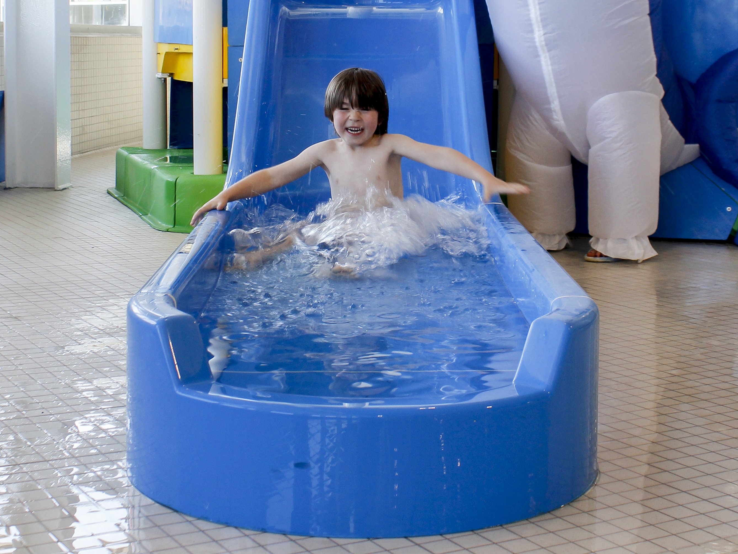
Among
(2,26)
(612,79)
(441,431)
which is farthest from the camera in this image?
(2,26)

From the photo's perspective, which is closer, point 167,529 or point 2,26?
point 167,529

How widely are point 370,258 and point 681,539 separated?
1126 millimetres

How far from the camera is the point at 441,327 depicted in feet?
5.68

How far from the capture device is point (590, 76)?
3004 millimetres

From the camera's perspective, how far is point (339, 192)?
2534 mm

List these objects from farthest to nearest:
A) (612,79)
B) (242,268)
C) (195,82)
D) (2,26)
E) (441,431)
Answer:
1. (2,26)
2. (195,82)
3. (612,79)
4. (242,268)
5. (441,431)

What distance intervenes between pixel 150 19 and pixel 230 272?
2833mm

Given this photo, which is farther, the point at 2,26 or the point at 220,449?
the point at 2,26

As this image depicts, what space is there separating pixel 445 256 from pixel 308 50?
4.36ft

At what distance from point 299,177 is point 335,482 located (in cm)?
154

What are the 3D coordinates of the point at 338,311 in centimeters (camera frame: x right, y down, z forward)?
(-7, 8, 183)

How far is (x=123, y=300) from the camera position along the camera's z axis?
2.53 metres

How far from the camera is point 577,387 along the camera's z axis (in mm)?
1336

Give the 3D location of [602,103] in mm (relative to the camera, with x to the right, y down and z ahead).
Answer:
(844, -625, 3041)

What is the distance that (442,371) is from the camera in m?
1.47

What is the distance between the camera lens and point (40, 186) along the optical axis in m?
4.62

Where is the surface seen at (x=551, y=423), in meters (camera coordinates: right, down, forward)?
(0.28, 0.23, 1.29)

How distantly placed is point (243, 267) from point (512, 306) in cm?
68

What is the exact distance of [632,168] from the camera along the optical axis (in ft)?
10.1

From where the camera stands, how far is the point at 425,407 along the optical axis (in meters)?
1.20

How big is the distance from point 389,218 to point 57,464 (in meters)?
1.20
